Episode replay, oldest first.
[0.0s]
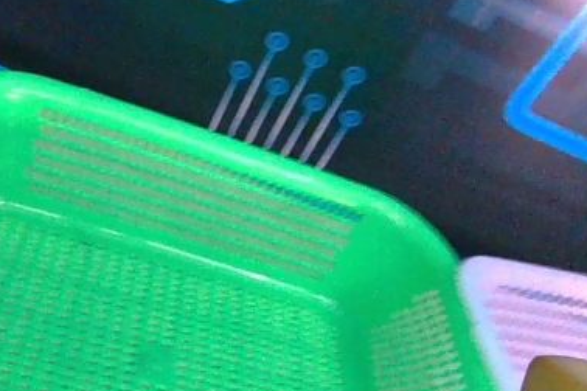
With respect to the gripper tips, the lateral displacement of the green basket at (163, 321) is 37 mm to the left.
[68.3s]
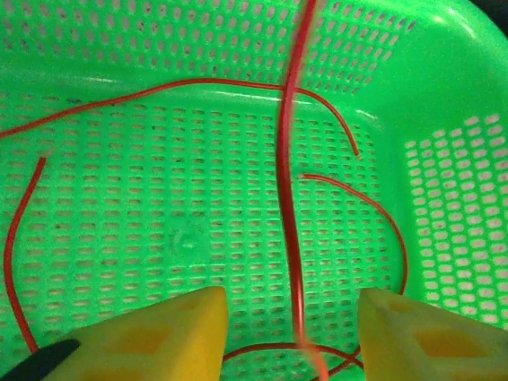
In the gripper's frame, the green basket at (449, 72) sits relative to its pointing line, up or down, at 33 mm up.
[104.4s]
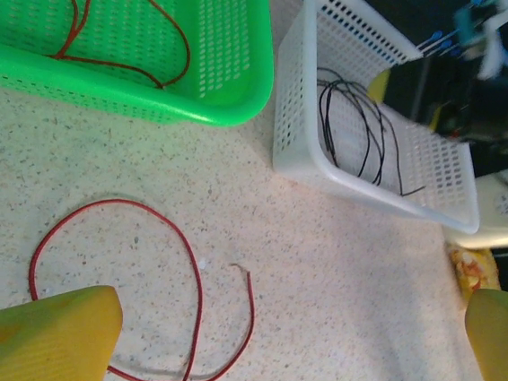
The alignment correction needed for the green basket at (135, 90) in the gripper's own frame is 99 mm to the left and 24 mm up.
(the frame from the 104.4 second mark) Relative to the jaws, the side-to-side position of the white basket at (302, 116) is 8 mm to the right.
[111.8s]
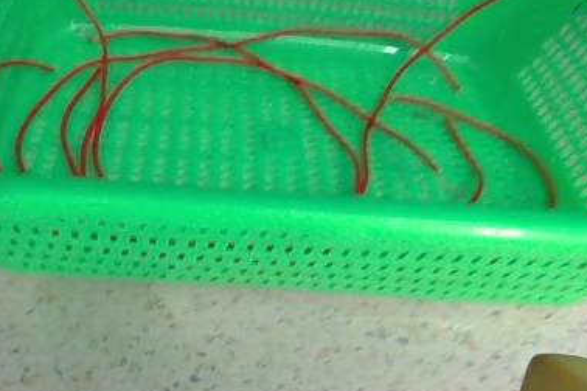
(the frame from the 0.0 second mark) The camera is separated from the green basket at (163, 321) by 414 mm.
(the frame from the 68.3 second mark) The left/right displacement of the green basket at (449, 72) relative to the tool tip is 98 mm to the right.
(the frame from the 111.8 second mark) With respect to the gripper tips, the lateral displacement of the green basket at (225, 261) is 3 mm to the right.
